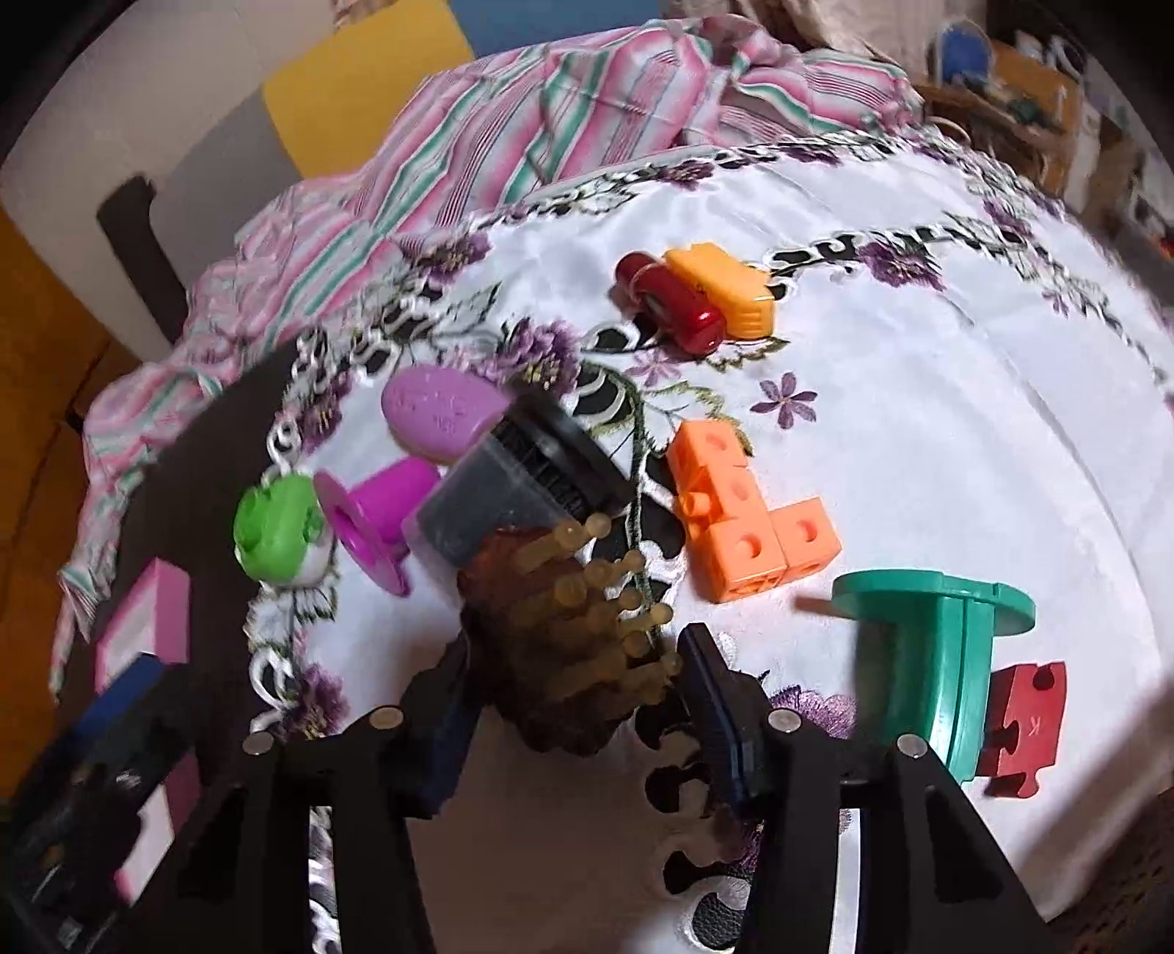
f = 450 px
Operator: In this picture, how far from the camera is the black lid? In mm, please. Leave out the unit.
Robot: 126
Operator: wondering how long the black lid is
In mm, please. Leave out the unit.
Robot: 47
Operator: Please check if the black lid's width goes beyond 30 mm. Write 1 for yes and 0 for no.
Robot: 0
